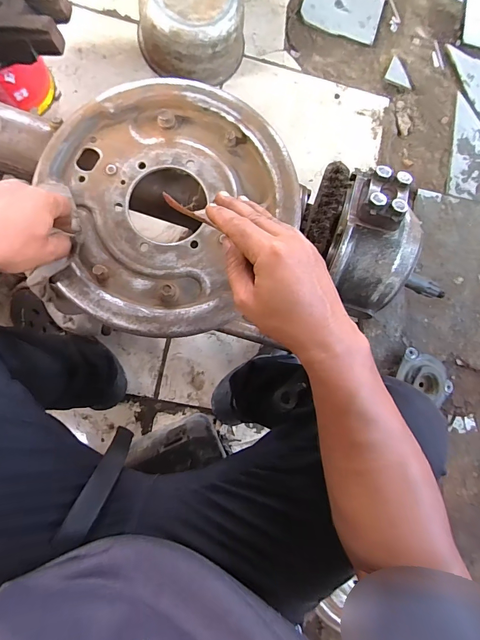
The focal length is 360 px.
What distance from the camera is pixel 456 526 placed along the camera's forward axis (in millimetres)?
811

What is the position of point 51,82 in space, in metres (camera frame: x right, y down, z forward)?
(-0.395, -0.499, 0.758)

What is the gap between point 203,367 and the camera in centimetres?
76.9

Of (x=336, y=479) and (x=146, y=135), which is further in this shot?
(x=146, y=135)

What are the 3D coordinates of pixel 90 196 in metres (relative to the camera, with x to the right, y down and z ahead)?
(-0.173, -0.143, 0.419)

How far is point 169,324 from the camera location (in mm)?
396

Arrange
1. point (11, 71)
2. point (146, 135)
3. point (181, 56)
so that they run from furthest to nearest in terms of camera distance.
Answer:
1. point (181, 56)
2. point (11, 71)
3. point (146, 135)

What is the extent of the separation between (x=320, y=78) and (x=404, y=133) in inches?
9.27

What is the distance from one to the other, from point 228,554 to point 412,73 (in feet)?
3.538

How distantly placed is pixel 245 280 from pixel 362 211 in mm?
207

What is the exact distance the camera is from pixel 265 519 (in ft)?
1.218

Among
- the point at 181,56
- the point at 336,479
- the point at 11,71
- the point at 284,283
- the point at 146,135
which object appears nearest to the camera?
the point at 284,283

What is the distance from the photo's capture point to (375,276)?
0.440m

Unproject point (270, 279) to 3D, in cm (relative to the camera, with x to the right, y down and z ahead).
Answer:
(2.3, -3.0, 26.7)

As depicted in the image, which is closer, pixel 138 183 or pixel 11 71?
pixel 138 183

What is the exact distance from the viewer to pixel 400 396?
363mm

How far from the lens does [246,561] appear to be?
363mm

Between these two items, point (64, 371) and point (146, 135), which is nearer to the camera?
point (146, 135)

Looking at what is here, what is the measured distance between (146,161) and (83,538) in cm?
40.6

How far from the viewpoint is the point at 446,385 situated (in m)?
0.789

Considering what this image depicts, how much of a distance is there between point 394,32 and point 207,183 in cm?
81.5

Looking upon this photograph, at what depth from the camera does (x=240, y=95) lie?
31.59 inches

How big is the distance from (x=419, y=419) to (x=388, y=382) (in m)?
0.055
